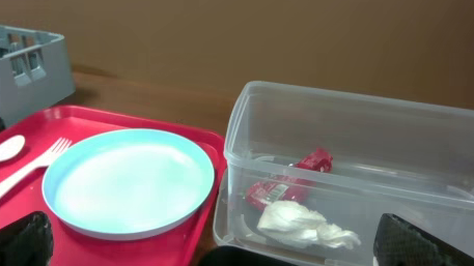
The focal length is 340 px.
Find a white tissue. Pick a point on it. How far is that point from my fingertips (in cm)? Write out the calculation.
Where the fingertips would meet: pixel (212, 228), depth ≈ 9.5 cm
White tissue: pixel (291, 224), depth ≈ 29.5 cm
Forward = object depth - fingertip depth = 29.5 - 9.5 = 20.0 cm
Right of the fingertips ≈ 6.9 cm
Down from the fingertips ≈ 7.0 cm
Total distance = √(forward² + right² + down²) = √(20.0² + 6.9² + 7.0²) = 22.3 cm
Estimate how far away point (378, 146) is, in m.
0.423
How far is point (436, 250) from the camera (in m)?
0.071
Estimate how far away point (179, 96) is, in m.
0.623
